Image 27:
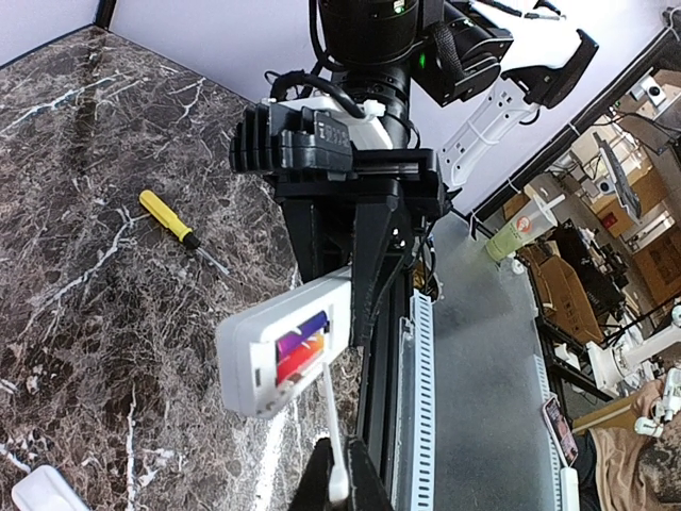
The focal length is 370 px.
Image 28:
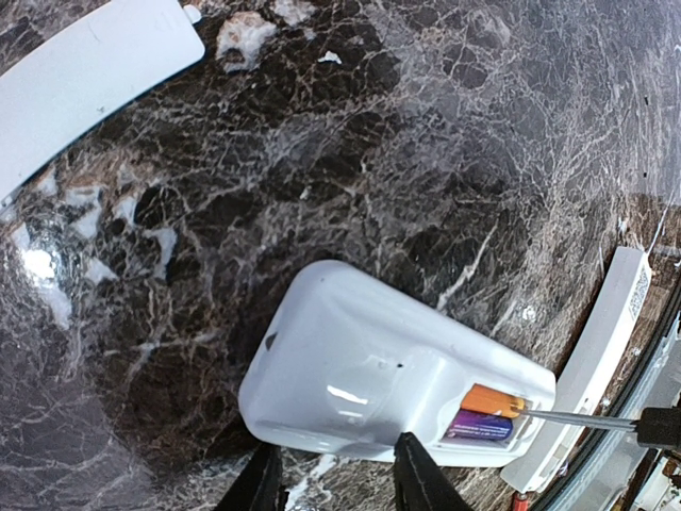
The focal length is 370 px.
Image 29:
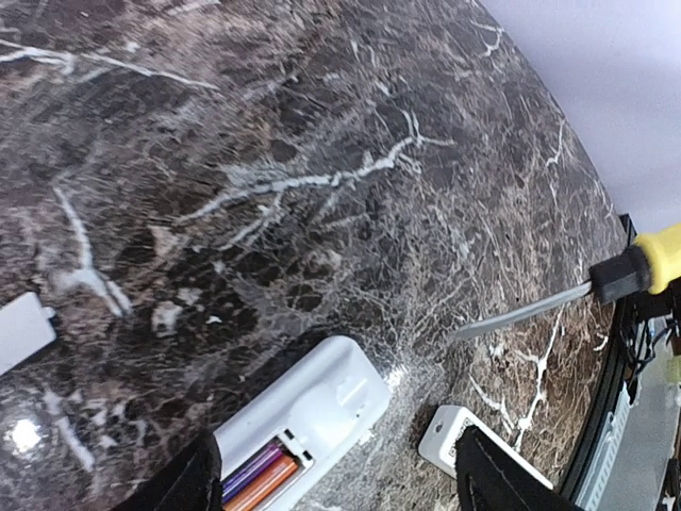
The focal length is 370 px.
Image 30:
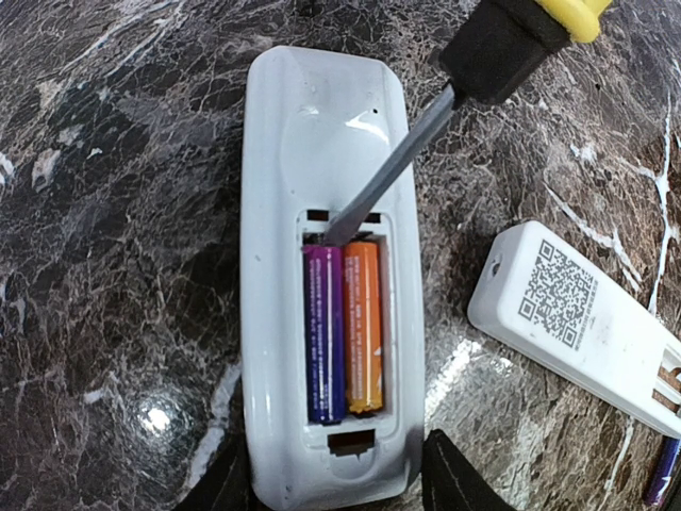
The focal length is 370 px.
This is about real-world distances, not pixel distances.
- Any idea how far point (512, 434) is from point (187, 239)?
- They're about 13 cm apart.
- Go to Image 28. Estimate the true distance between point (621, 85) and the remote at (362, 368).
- Looks like 22 cm.
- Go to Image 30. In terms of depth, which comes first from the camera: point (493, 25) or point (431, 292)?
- point (493, 25)
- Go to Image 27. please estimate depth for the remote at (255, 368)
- That's 11 cm.
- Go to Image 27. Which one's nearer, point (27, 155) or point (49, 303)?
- Point (49, 303) is nearer the lens.
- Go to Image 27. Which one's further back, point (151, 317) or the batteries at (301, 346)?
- It's point (151, 317).
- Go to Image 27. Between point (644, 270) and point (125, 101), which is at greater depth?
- The farther one is point (644, 270).
